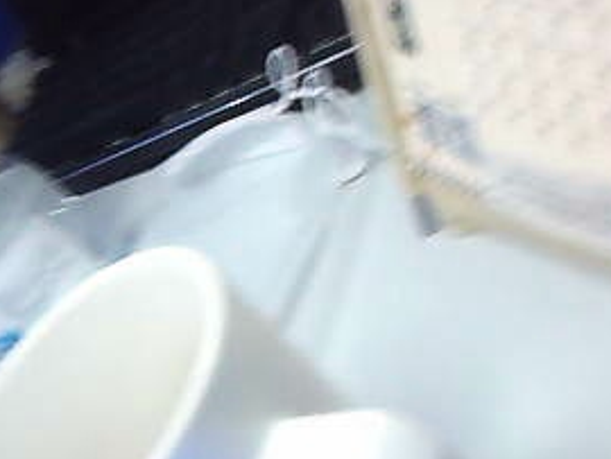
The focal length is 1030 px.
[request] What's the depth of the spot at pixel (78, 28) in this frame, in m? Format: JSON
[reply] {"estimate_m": 0.721}
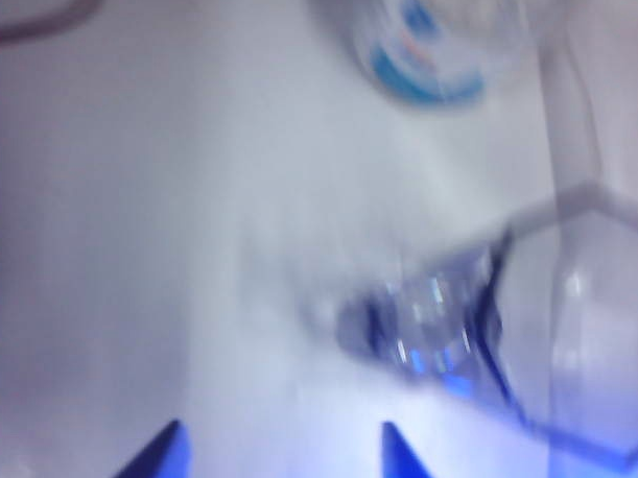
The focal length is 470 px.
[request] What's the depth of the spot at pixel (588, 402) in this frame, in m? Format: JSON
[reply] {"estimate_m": 0.243}
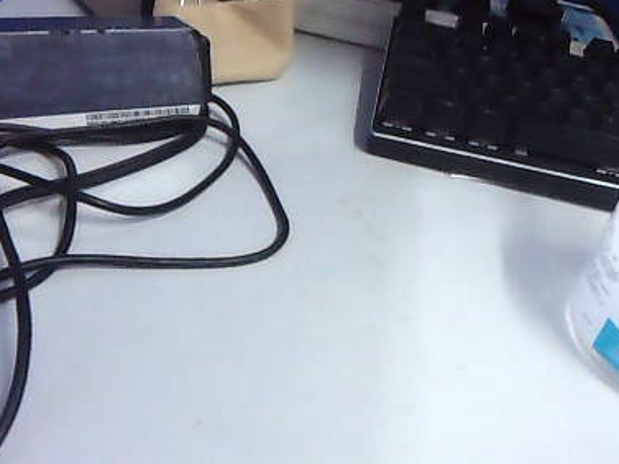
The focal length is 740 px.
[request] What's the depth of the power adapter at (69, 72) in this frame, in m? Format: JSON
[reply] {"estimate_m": 0.346}
